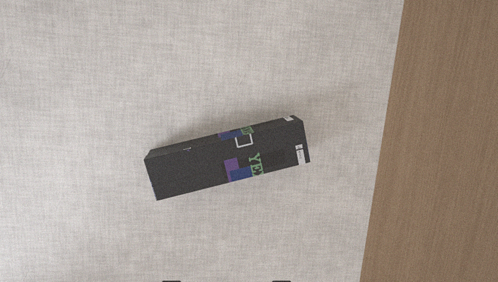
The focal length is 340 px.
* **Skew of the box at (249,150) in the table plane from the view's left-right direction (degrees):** 12
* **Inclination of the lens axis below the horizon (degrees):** 75
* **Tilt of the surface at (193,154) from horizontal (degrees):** 0
